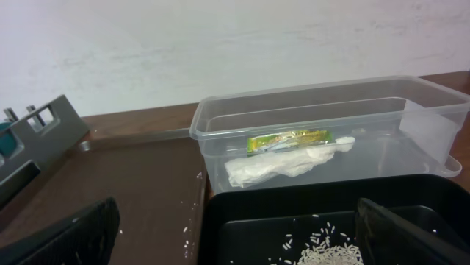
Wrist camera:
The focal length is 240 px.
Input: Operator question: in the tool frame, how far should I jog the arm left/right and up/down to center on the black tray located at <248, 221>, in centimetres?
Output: 2 cm to the right and 15 cm down
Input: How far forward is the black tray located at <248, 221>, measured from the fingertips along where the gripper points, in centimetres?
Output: 14 cm
